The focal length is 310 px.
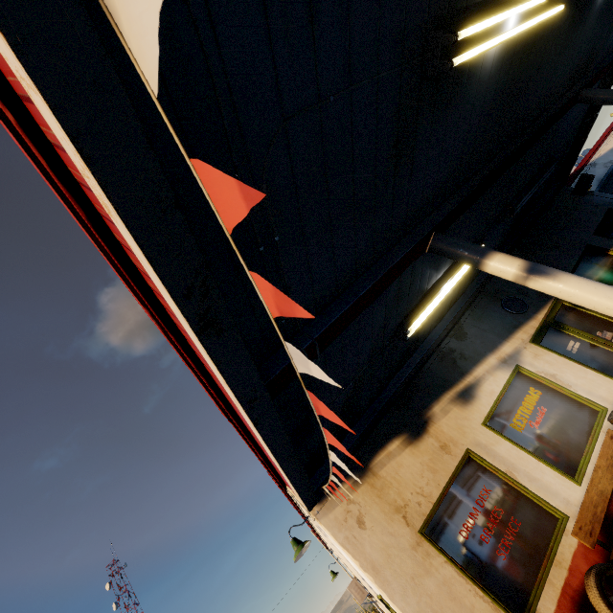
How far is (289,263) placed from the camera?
8.30ft

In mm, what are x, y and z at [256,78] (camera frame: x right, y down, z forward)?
(-273, -1240, 1664)

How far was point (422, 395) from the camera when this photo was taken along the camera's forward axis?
646 centimetres

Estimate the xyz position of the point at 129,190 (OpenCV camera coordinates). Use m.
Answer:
(-0.69, -0.45, 1.20)

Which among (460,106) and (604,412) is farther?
(604,412)

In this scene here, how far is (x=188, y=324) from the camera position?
5.51ft

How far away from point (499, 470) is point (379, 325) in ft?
11.4

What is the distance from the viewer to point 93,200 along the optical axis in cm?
155

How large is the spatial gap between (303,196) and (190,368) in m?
1.75

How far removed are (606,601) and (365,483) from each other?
3.19 m

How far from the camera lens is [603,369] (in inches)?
252

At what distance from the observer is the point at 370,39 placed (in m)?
2.12

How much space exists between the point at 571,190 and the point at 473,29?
1159 cm

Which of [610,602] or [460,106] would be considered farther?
[610,602]

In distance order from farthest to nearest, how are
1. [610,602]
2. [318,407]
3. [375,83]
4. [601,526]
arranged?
[601,526] > [610,602] > [375,83] > [318,407]

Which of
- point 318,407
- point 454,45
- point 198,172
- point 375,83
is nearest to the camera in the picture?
point 198,172

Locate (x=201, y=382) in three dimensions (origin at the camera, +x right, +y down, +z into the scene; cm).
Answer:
(-99, 72, 290)

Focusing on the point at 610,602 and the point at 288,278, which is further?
the point at 610,602

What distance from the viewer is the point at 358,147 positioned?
2516mm

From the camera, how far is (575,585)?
427 centimetres

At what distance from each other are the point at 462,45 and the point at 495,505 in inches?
249

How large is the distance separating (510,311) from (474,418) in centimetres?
312

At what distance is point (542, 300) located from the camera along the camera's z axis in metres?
7.72
